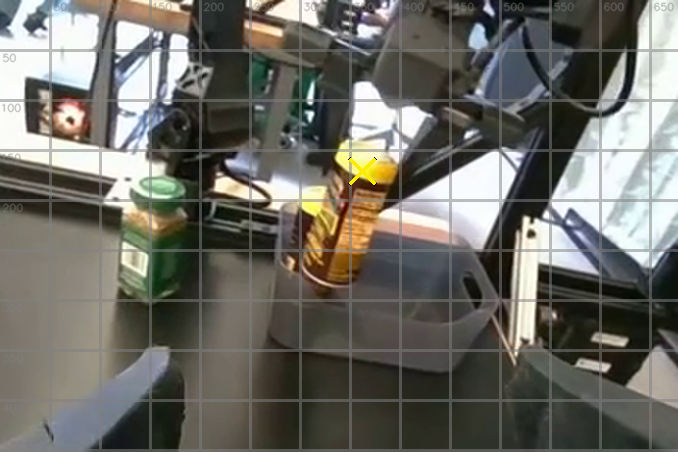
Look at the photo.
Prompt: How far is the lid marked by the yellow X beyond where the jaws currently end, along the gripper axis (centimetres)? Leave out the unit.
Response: 33.0

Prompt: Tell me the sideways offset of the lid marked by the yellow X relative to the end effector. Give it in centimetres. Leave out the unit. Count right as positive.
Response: 4.0

